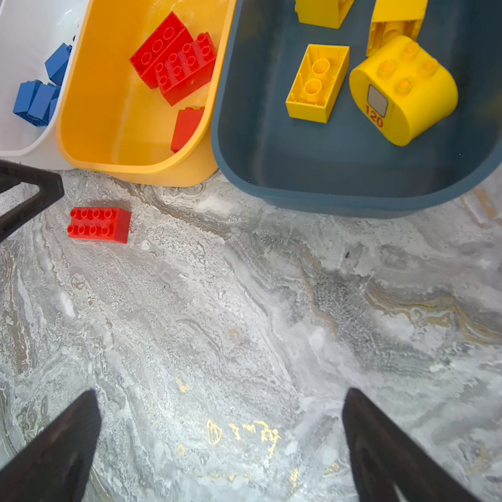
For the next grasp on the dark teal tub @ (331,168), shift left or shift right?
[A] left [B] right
B

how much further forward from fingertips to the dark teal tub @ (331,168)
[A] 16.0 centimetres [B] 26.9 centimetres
A

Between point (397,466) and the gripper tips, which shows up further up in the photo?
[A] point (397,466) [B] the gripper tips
B

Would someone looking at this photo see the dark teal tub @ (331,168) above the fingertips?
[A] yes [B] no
A

